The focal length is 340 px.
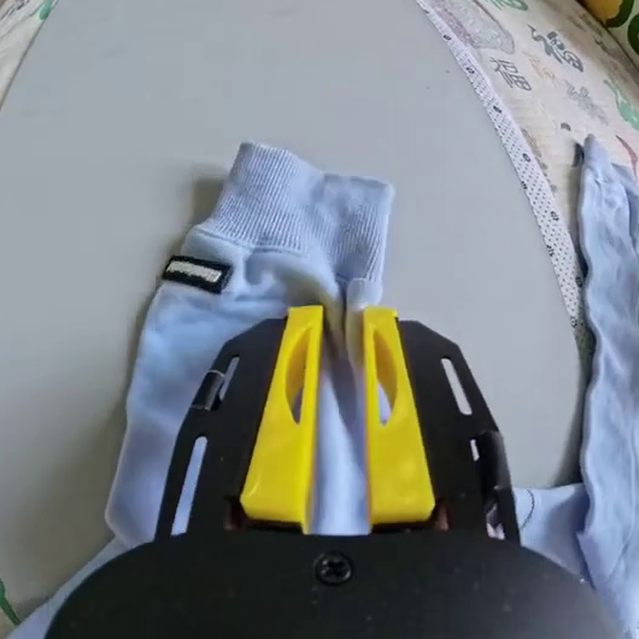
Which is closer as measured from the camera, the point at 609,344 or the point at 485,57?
the point at 609,344

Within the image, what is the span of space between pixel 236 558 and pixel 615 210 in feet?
1.418

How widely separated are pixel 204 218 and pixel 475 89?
294 mm

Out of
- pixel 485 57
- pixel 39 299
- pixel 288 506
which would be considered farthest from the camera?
pixel 485 57

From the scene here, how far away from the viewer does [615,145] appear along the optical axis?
32.1 centimetres

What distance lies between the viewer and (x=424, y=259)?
0.212m

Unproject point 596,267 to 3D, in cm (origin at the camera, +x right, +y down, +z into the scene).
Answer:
(25.3, -4.6, 24.4)

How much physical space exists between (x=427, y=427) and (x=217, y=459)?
50 mm

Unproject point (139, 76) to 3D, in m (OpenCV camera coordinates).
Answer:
(-0.149, -0.191, 0.208)

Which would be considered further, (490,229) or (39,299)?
(490,229)

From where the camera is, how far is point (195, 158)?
200mm

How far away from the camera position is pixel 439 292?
20.8 cm

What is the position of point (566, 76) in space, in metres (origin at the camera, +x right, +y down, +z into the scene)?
(0.366, -0.363, 0.339)

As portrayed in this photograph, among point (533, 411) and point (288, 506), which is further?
point (533, 411)

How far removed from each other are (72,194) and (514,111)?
40.7cm

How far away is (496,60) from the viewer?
30.4 centimetres

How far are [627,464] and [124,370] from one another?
375 mm

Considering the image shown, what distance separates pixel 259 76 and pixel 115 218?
0.514 feet

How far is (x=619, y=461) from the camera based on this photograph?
0.636 ft

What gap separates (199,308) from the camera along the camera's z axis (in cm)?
17.0

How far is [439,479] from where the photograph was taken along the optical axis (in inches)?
2.58

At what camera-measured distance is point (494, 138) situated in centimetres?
25.6

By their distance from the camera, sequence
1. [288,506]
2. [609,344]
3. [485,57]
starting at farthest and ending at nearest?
[485,57] → [609,344] → [288,506]
